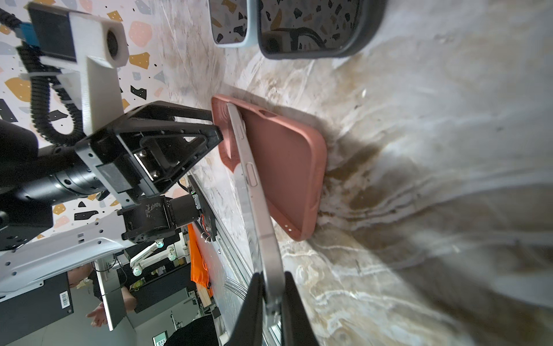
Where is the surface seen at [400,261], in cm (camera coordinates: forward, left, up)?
(8.4, -5.5, -3.7)

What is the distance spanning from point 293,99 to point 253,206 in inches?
2.61

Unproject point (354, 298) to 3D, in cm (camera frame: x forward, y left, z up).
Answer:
(11.2, -4.7, -6.9)

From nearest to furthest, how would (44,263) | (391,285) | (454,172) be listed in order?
(454,172)
(391,285)
(44,263)

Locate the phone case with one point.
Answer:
[287, 167]

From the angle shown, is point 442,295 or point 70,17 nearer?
point 442,295

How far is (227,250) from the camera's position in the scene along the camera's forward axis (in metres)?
0.365

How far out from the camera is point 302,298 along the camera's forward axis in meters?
0.164

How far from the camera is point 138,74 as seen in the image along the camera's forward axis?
0.570 m

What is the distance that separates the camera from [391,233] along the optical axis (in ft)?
0.277

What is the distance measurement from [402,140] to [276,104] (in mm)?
82

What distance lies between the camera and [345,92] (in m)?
0.087

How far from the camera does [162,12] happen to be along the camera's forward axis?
364mm

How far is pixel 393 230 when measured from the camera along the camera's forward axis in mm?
83

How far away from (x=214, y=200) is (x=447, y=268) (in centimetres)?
33.7

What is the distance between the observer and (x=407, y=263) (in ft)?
0.267

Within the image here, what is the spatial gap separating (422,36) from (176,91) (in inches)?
18.44

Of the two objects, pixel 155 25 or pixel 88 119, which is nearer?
pixel 88 119
